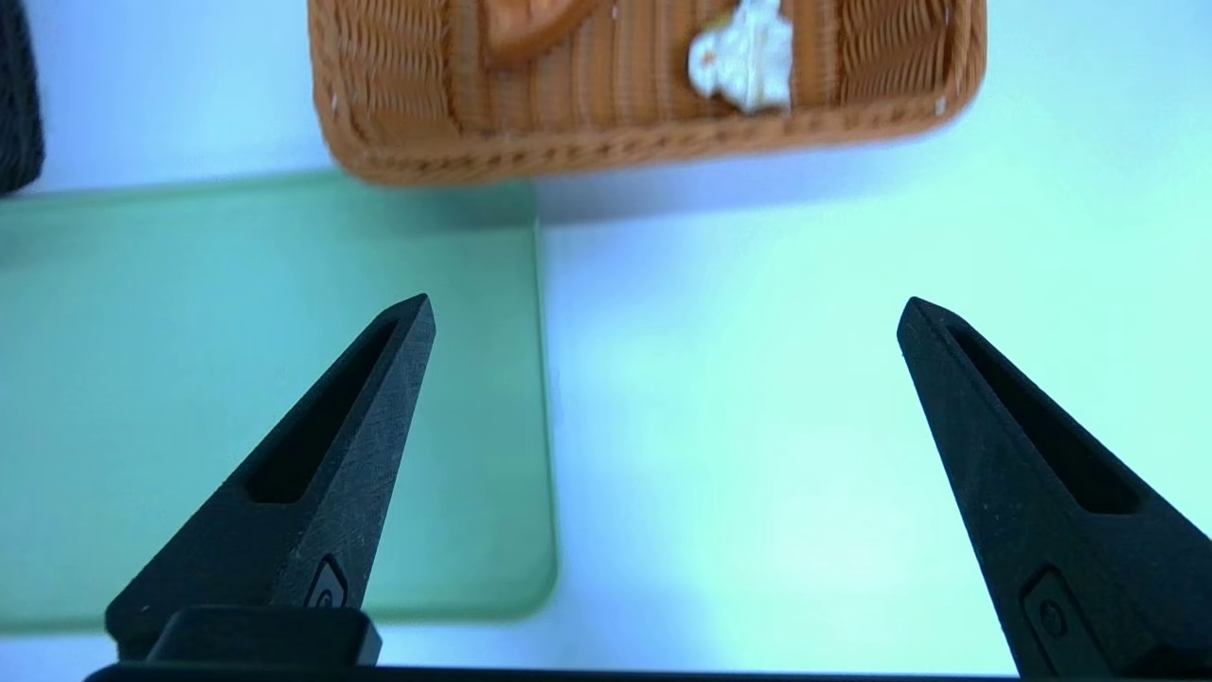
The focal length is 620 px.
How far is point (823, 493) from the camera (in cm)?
34.7
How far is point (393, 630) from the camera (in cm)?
36.5
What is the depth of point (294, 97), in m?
0.38
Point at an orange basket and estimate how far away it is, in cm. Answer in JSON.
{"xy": [431, 119], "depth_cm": 33.4}
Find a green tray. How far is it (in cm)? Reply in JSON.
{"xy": [191, 295], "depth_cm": 37.6}
